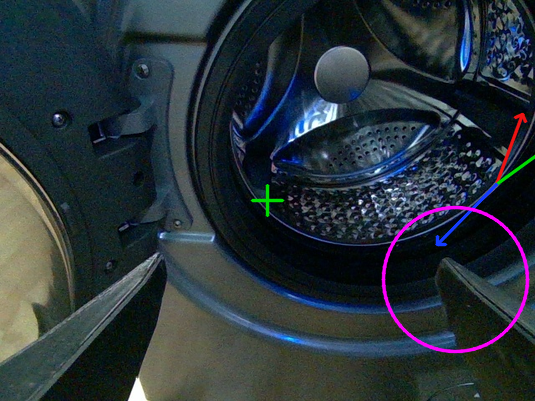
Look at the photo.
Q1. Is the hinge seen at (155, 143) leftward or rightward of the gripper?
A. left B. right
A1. A

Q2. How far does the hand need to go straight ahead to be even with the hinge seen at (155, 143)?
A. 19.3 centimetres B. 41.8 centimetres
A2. A

